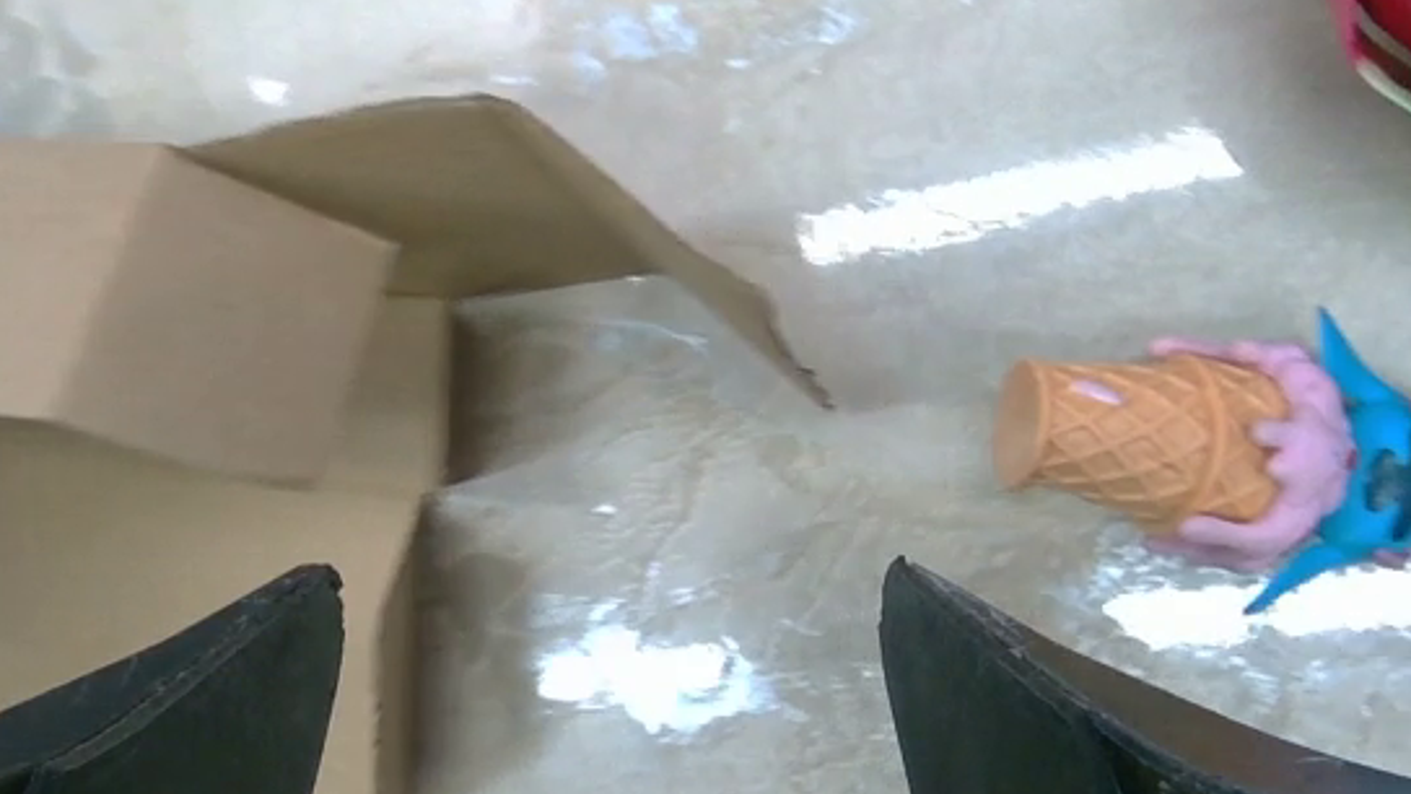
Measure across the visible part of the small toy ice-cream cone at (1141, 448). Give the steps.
Actual size ≈ 2.6 cm
Edge pixels: (1141, 364), (1141, 522)
Size in the image = 522 - 364 = 158 px
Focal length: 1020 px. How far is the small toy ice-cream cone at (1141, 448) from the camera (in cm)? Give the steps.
Depth = focal length · actual size / size in the image = 1020 · 2.6 / 158 = 16.8 cm
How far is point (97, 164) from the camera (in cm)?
15.2
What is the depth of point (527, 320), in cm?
23.9
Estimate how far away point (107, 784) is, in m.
0.081
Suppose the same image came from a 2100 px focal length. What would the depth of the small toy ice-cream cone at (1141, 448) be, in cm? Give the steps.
Depth = focal length · actual size / size in the image = 2100 · 2.6 / 158 = 34.6 cm
